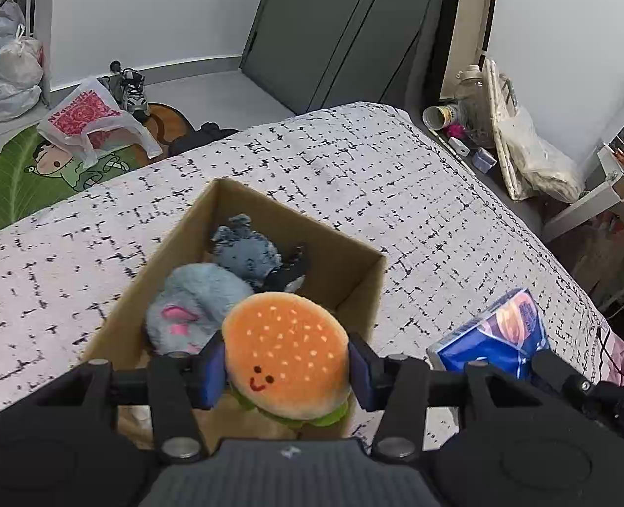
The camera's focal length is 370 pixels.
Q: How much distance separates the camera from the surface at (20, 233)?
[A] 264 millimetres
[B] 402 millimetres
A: [A] 264 millimetres
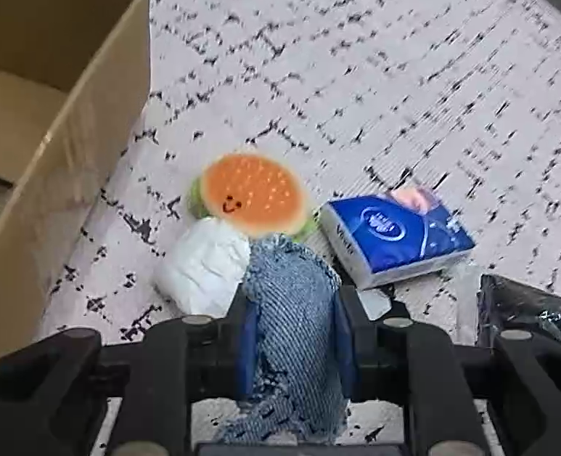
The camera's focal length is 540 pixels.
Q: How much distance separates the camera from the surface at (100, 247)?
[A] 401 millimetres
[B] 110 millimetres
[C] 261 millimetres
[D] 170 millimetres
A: [C] 261 millimetres
